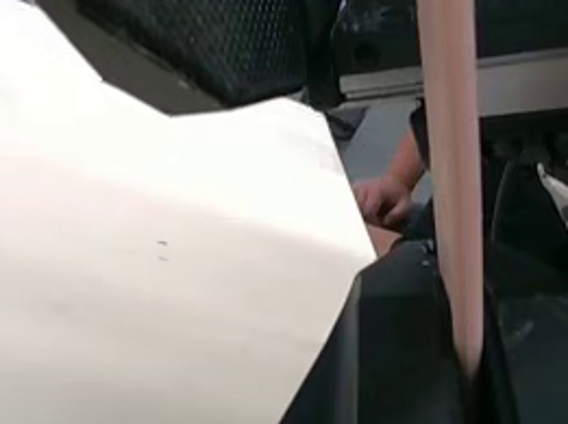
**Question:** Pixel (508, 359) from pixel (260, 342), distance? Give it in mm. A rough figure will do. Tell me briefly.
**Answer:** The distance of pixel (508, 359) from pixel (260, 342) is about 298 mm.

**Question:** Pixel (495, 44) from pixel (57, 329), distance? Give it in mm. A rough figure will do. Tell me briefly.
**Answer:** The distance of pixel (495, 44) from pixel (57, 329) is about 231 mm.

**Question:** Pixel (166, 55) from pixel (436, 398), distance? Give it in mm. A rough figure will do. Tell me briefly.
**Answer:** The distance of pixel (166, 55) from pixel (436, 398) is about 48 mm.

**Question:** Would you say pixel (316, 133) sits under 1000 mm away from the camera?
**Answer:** Yes

